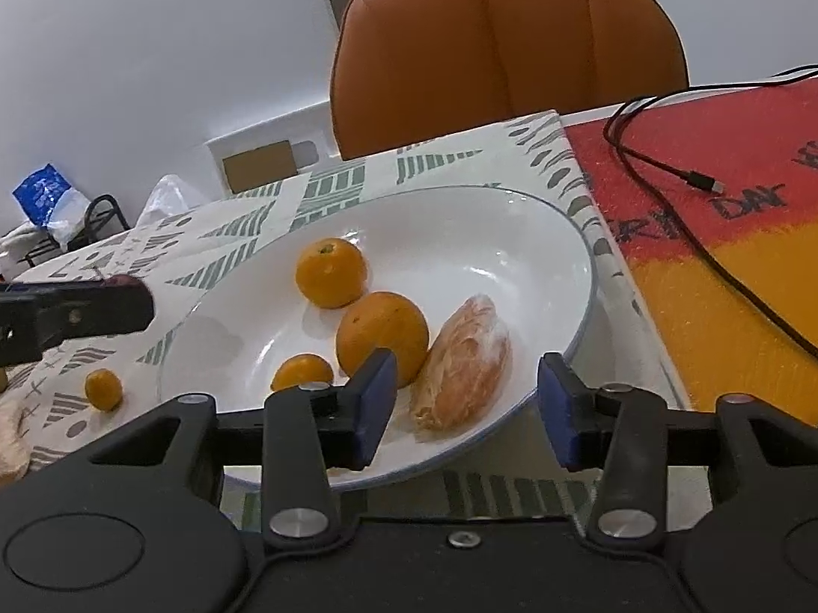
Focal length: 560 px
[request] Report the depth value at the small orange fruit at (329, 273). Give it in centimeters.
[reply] 28.8cm.
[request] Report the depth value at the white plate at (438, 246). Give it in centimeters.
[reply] 30.6cm.
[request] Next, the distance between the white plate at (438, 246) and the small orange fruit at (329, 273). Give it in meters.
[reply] 0.061m.
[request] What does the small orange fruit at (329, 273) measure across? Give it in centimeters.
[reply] 3.9cm.
